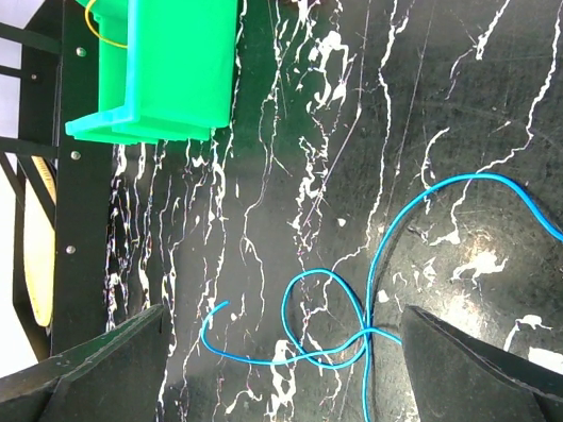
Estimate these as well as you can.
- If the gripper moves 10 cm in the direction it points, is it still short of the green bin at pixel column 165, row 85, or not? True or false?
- true
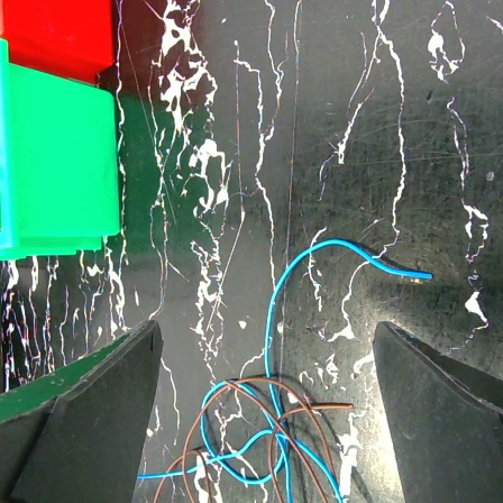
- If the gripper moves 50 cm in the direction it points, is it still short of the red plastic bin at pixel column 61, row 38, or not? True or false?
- false
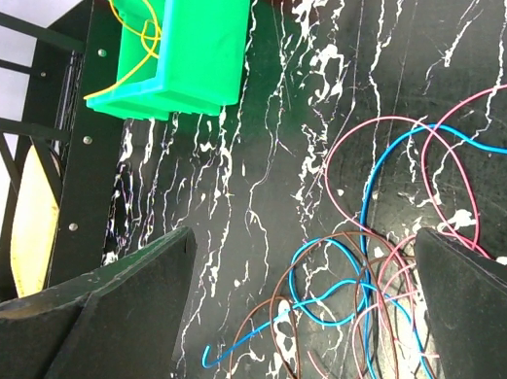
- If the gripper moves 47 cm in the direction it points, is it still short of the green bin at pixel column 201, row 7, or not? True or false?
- false
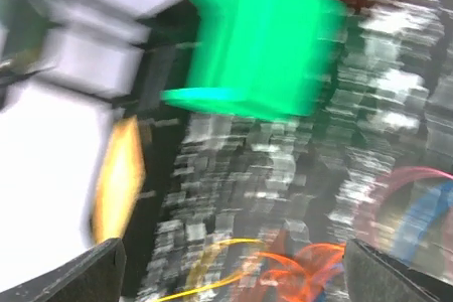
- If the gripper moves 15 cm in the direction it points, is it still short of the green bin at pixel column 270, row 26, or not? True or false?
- true
